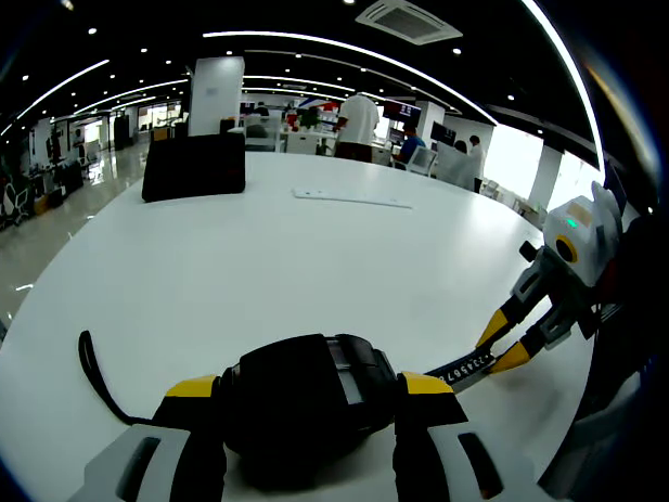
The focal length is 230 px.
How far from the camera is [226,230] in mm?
301

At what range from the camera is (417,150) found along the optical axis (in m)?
2.512

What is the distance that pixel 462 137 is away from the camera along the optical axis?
4.985m

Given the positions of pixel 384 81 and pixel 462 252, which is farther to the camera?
pixel 384 81

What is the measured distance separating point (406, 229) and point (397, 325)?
25.4 cm

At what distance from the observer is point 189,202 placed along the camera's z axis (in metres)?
0.363

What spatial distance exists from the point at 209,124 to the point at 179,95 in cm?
158.4

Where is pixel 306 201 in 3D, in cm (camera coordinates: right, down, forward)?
(-5.5, -9.9, 44.7)

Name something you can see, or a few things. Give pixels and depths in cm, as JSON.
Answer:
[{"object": "case", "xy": [306, 408], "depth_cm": 6.6}]

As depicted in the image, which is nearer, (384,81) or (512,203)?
(512,203)

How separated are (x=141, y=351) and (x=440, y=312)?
0.995 feet

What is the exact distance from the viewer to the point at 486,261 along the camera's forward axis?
39.4 centimetres

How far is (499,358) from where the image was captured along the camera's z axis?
0.173m

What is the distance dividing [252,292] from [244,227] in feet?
0.455

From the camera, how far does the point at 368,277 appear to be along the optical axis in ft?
0.893

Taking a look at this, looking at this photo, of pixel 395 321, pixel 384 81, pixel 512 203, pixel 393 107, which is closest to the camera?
pixel 395 321

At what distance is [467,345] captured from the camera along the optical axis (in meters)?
0.202

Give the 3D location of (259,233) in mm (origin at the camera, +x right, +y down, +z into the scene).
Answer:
(-104, -25, 309)
